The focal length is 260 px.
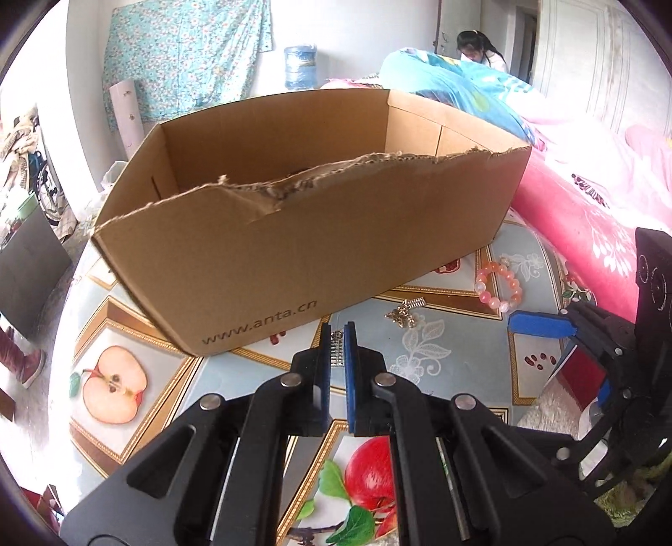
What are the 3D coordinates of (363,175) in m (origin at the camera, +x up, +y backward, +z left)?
(0.040, -0.107, -0.011)

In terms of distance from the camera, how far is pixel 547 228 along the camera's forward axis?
0.904 ft

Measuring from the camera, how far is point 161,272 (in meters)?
0.09

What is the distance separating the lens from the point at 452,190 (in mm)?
145

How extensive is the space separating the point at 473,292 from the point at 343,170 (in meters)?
0.16

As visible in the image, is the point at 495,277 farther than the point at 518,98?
No

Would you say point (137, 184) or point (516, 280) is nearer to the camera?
point (137, 184)

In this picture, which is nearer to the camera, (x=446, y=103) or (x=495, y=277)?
(x=495, y=277)

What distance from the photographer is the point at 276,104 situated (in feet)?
0.82

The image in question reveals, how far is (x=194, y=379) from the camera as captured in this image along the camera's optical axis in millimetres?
140

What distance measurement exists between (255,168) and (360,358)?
27.8cm

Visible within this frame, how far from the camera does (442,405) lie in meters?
0.07

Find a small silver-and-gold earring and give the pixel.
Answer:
[336, 349]

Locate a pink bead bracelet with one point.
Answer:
(497, 287)

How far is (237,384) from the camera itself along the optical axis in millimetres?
142

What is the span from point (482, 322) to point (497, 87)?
724mm

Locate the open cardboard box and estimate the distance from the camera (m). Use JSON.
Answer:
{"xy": [294, 235], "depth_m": 0.114}

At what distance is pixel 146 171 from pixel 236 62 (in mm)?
2046

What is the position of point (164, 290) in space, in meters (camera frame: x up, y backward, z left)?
(-0.011, -0.099, 0.081)

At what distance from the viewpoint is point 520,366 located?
0.15 m
